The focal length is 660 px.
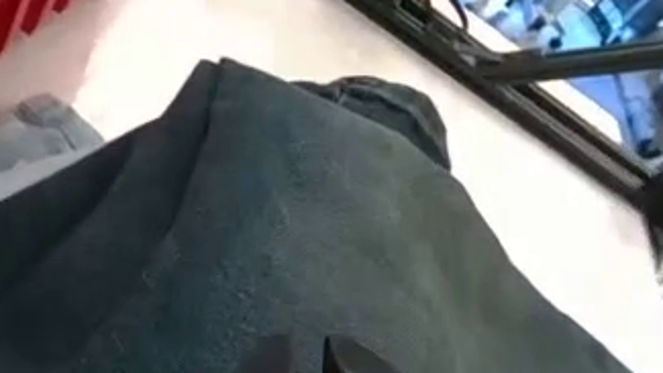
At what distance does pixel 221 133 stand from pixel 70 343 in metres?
0.08

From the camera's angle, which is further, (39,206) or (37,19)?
(37,19)

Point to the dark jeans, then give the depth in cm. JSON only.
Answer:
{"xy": [262, 268], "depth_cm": 17.2}

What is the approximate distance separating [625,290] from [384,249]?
0.46 metres

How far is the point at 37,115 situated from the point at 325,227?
0.18 meters

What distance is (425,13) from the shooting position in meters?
0.68

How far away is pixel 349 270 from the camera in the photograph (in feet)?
0.63

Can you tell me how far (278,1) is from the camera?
1.875 ft

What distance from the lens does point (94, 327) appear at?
0.493 feet

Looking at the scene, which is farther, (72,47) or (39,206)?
(72,47)

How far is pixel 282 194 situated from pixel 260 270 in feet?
0.10

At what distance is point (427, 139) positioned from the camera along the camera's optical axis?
0.956ft

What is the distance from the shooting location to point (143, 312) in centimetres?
15.1

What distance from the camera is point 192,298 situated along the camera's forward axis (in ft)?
0.52

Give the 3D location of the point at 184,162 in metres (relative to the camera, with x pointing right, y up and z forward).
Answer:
(-0.045, 0.007, 0.200)

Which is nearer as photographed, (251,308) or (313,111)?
(251,308)

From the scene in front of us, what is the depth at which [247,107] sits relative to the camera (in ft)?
0.70

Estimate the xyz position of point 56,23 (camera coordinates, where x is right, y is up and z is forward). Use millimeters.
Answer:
(-164, 97, 386)
